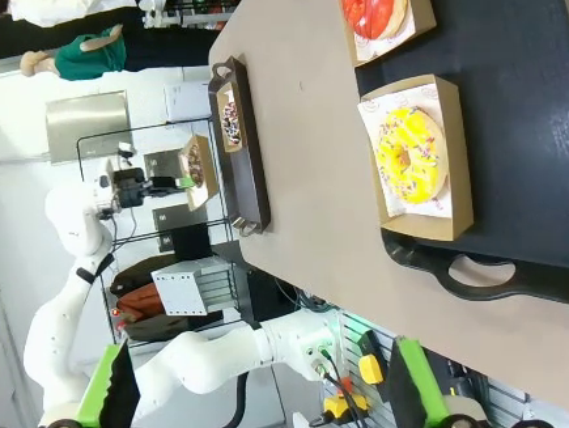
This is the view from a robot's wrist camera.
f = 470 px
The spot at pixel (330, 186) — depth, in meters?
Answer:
Somewhere near 0.705 m.
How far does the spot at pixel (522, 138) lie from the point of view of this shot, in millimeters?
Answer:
The spot at pixel (522, 138) sits about 344 mm away.
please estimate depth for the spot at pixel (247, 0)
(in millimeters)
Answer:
I'd estimate 882 mm.
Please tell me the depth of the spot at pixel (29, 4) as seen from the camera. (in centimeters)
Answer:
204.5 cm.
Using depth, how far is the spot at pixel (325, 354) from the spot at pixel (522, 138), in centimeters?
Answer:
Around 86.5 cm, point to point.
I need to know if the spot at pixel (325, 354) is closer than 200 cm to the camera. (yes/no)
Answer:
yes
